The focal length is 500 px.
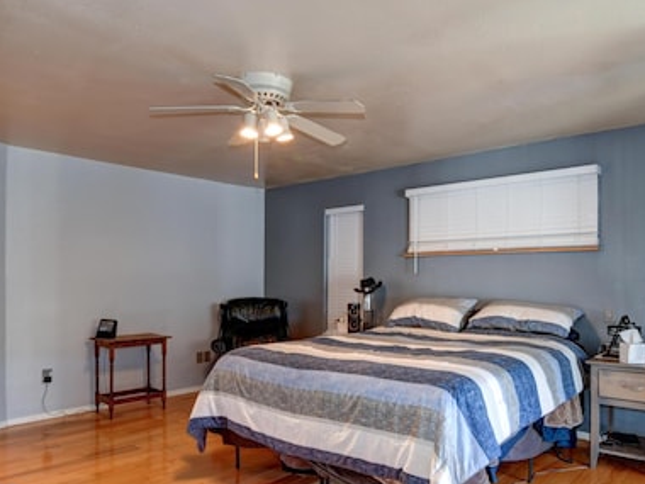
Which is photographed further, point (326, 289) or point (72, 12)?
point (326, 289)

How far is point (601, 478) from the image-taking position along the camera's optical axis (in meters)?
2.96

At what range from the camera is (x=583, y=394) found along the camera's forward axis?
11.8 ft

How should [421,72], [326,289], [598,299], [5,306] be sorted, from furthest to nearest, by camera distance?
[326,289]
[5,306]
[598,299]
[421,72]

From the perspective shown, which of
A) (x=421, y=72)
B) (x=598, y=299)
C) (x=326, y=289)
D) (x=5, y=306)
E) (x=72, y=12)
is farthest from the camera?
(x=326, y=289)

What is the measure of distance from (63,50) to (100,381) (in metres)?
3.61

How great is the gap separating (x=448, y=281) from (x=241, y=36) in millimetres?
3067

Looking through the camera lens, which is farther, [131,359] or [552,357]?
[131,359]

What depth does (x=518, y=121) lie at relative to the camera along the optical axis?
3.64m

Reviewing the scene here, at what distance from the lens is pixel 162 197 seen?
5907mm

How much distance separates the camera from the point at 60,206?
5209mm

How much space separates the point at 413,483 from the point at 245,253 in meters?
4.75

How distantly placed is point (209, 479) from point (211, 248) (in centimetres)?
340

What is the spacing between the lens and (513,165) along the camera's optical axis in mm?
4316

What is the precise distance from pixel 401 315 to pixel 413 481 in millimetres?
2418

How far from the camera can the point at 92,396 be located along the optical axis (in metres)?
5.30

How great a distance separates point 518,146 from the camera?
4.29m

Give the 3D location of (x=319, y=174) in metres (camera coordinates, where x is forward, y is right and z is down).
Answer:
(5.74, 0.00, -0.76)

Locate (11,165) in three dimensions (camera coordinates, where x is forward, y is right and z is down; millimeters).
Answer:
(4939, -2725, -667)

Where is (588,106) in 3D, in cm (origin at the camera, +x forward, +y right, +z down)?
(324, 183, -94)

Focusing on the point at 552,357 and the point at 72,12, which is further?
the point at 552,357

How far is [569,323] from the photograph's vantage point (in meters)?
3.54

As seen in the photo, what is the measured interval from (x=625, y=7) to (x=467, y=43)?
73cm
